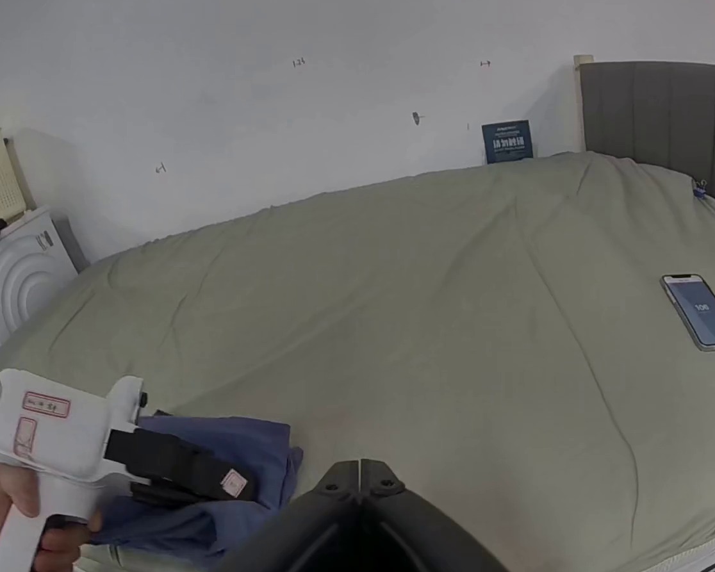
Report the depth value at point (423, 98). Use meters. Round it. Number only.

1.12

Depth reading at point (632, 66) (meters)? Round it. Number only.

0.66

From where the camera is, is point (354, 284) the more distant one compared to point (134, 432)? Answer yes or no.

Yes

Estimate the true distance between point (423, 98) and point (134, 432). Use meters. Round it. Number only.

1.23

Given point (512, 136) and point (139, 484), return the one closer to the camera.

point (139, 484)

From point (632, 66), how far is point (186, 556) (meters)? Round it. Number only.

1.26

